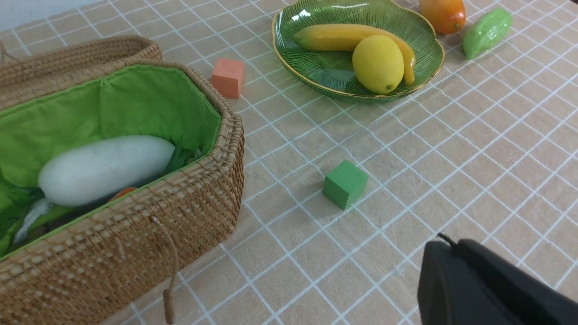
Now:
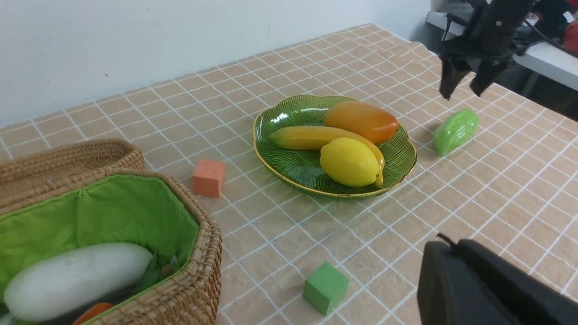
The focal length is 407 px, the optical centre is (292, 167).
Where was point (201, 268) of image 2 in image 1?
[225, 155]
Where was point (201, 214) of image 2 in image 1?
[223, 104]
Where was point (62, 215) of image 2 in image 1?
[85, 105]
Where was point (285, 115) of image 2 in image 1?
[306, 14]
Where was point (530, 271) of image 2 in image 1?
[550, 175]
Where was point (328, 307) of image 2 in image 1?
[347, 201]
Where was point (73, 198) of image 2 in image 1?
[95, 88]
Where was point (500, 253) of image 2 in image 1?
[522, 157]
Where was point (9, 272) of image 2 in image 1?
[40, 160]
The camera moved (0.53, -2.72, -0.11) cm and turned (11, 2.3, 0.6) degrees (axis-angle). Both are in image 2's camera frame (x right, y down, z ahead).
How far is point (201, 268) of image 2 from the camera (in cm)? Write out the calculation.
In image 1: (225, 155)
Lens distortion: small
Without the rotation = (225, 155) rotated by (-11, -2.3, -0.6) degrees = (207, 235)
Parallax in y = 235 − 268 = -33 px
Pixels from centre = 235 − 167 = 68 px
Depth = (focal length × move down − pixels from centre × move ahead) ÷ parallax = (407 × (-2.72) − 68 × (-0.11)) ÷ (-33) = (-1107.04 − (-7.48)) ÷ (-33) = -1099.56 ÷ (-33) = 33.3 cm
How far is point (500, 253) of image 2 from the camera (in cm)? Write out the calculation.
In image 1: (522, 157)
Lens distortion: small
Without the rotation = (522, 157) rotated by (-11, -2.3, -0.6) degrees = (504, 233)
Parallax in y = 233 − 253 = -20 px
Pixels from centre = 233 − 167 = 66 px
Depth = (focal length × move down − pixels from centre × move ahead) ÷ parallax = (407 × (-2.72) − 66 × (-0.11)) ÷ (-20) = (-1107.04 − (-7.26)) ÷ (-20) = -1099.78 ÷ (-20) = 55.0 cm
